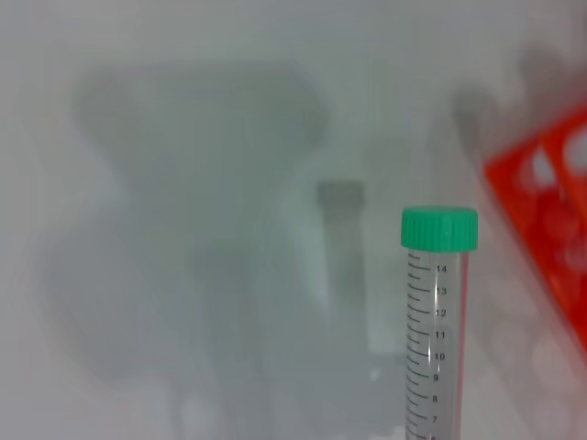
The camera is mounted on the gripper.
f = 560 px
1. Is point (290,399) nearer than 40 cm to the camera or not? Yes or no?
yes
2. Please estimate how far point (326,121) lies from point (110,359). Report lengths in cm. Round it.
14
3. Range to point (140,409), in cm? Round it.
24
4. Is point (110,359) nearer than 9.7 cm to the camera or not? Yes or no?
no
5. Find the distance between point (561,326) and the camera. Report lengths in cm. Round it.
26
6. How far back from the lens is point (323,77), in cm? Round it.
25
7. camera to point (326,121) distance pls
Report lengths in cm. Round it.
25
